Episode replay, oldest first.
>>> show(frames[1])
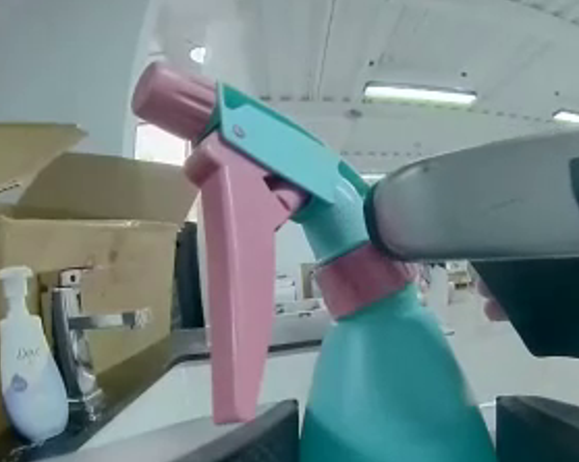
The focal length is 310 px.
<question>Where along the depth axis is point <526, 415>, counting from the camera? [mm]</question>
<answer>The depth is 71 millimetres.</answer>
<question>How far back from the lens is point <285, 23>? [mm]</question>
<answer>I'd estimate 2281 millimetres.</answer>
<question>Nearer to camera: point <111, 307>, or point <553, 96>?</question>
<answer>Going with point <111, 307>.</answer>
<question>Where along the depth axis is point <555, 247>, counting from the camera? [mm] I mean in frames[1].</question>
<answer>Roughly 51 millimetres from the viewpoint.</answer>
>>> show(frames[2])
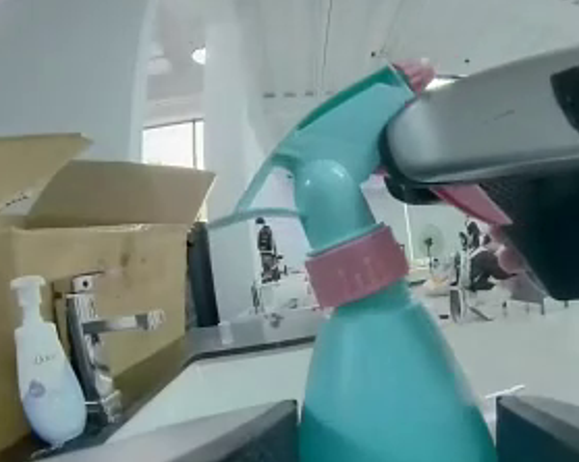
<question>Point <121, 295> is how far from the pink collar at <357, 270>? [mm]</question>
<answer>Best guess: 566 millimetres.</answer>
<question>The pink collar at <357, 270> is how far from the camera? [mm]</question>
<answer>Maybe 99 millimetres.</answer>
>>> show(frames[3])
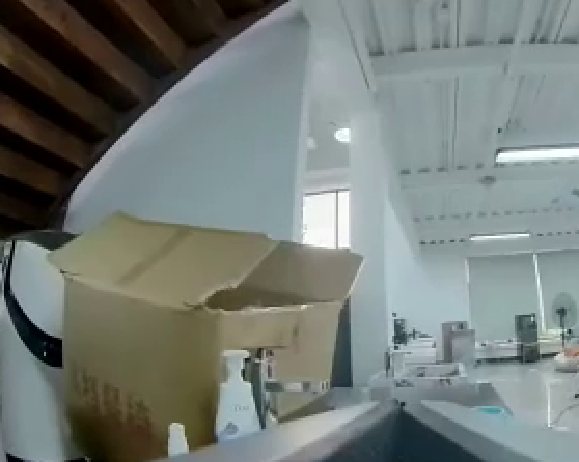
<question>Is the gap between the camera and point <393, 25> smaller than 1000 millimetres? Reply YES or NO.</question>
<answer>NO.</answer>
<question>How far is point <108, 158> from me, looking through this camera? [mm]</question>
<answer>1927 millimetres, roughly.</answer>
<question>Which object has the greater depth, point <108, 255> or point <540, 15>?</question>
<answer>Point <540, 15> is more distant.</answer>
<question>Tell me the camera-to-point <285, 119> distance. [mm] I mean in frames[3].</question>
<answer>The depth is 1467 millimetres.</answer>
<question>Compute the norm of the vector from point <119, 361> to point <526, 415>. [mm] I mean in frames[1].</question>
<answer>It's about 667 millimetres.</answer>
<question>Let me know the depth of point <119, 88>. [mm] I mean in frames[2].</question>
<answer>The depth is 1076 millimetres.</answer>
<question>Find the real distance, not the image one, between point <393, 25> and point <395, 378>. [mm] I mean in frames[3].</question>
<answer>Best guess: 2115 millimetres.</answer>
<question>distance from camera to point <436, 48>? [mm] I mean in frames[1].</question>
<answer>I'd estimate 2388 millimetres.</answer>
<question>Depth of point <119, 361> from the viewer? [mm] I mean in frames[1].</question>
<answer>It's 570 millimetres away.</answer>
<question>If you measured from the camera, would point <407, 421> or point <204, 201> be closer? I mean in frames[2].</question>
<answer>Point <407, 421> is the nearer one.</answer>
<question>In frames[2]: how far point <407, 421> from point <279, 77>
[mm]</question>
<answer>Just about 3407 millimetres.</answer>
